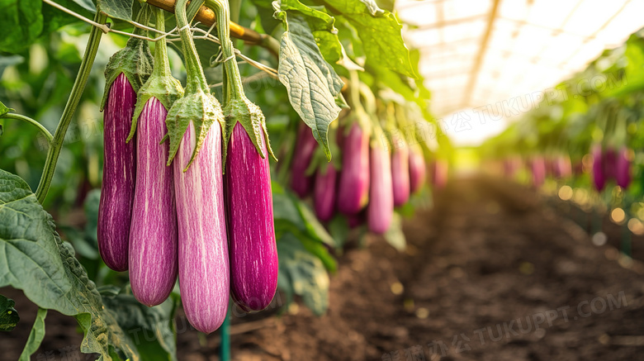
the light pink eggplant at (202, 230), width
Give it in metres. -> 0.038
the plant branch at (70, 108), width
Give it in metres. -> 0.010
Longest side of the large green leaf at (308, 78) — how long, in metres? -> 0.151
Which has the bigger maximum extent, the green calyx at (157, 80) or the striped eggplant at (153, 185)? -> striped eggplant
